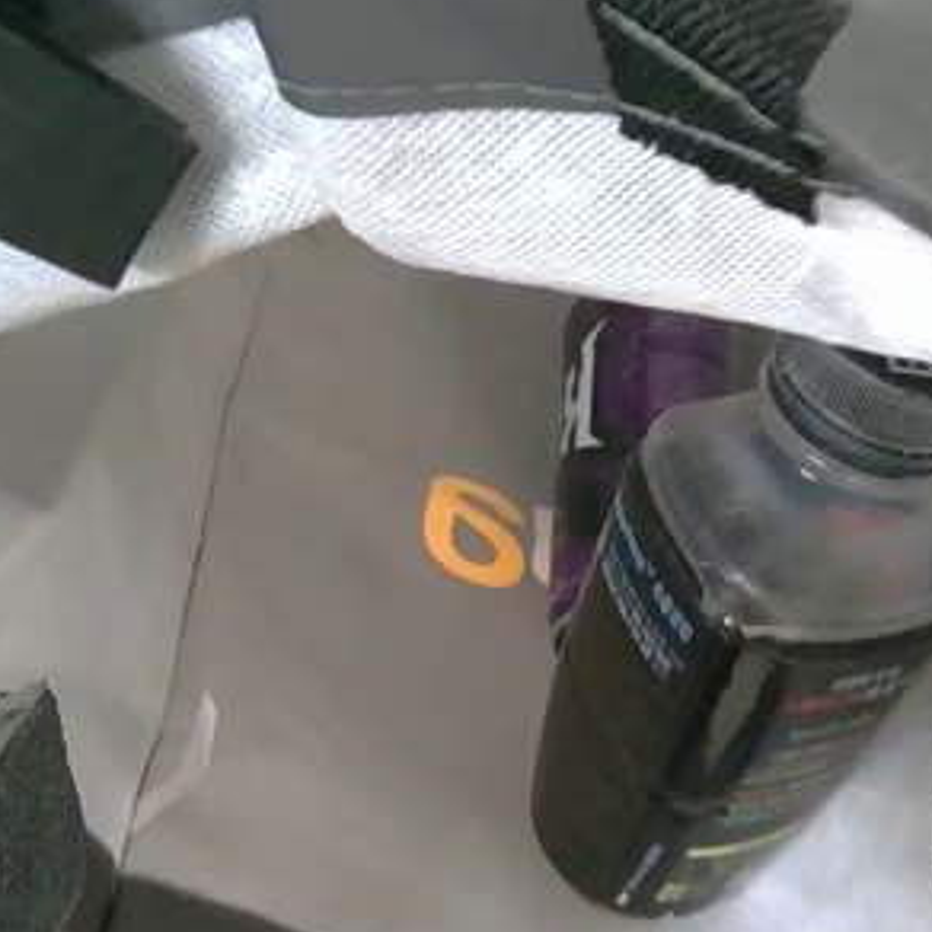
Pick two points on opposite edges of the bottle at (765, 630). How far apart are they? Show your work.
True size ≈ 7.2 cm
Edge pixels: (590, 562), (908, 686)
Apparent size = sqrt((908 - 590)^2 + (686 - 562)^2) = 341 px
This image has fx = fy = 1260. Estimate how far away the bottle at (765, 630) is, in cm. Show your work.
Depth = focal length * true size / apparent size = 1260 * 7.2 / 341 = 26.6 cm
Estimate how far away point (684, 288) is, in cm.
16.6
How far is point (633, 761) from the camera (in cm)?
27.9
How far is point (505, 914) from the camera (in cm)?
30.0
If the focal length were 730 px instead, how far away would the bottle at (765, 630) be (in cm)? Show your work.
Depth = focal length * true size / apparent size = 730 * 7.2 / 341 = 15.4 cm
